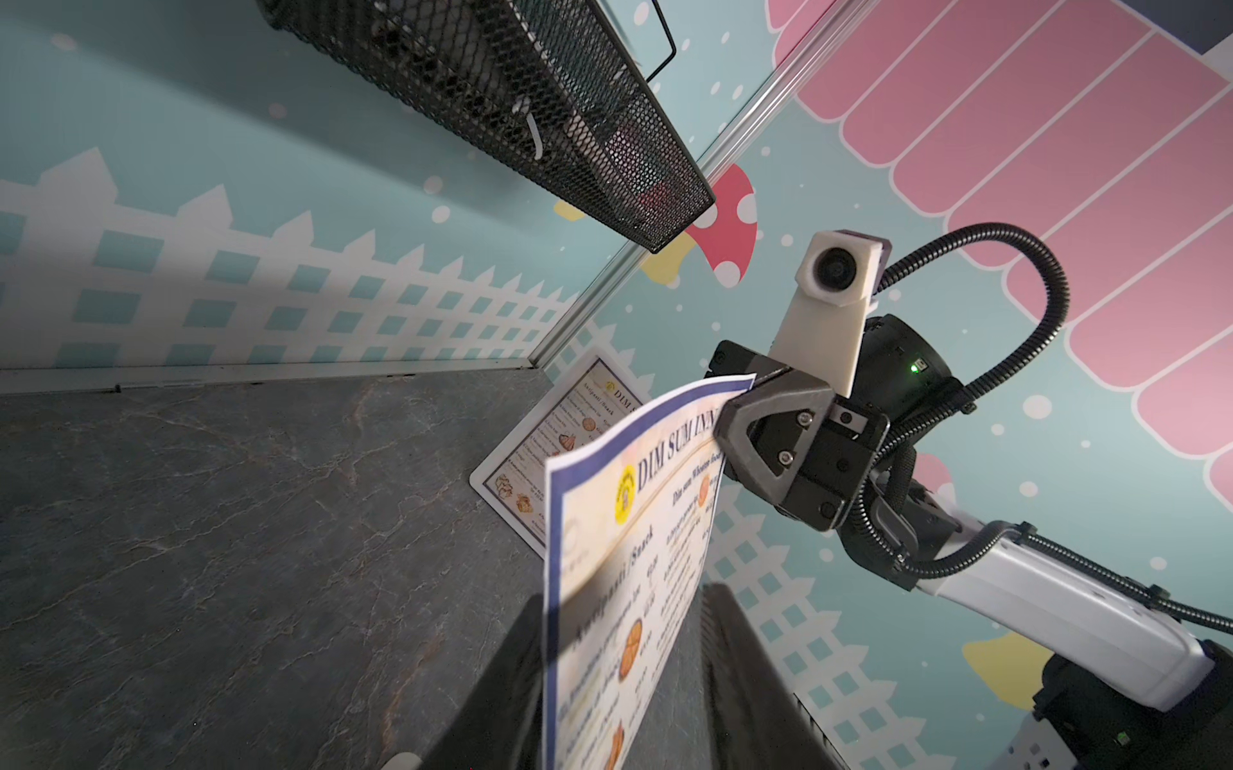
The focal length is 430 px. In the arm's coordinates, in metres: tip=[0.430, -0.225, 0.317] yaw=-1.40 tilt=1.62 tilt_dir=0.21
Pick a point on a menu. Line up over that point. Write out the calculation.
Menu: at (631, 490)
Where the gripper would land: (615, 622)
Offset right in the image ≈ -0.013 m, after correcting for the viewing angle (in raw pixels, the point is right of the landing spot)
Offset up in the image ≈ 0.012 m
Image right, in the arm's axes = (cos(yaw), sin(yaw)) = (cos(-1.40), sin(-1.40)) = (0.170, -0.985)
Image up, in the arm's axes = (-sin(yaw), cos(yaw)) = (0.985, 0.170)
Move = offset right × image right + offset up × image up = -0.013 × (0.170, -0.985) + 0.012 × (0.985, 0.170) = (0.010, 0.015) m
Target = tip + move = (0.430, -0.225) + (0.010, 0.015) = (0.440, -0.210) m
Length of the move = √(0.010² + 0.015²) = 0.018 m
Lined up to begin with (within 0.02 m)? 0.018 < 0.02, so yes
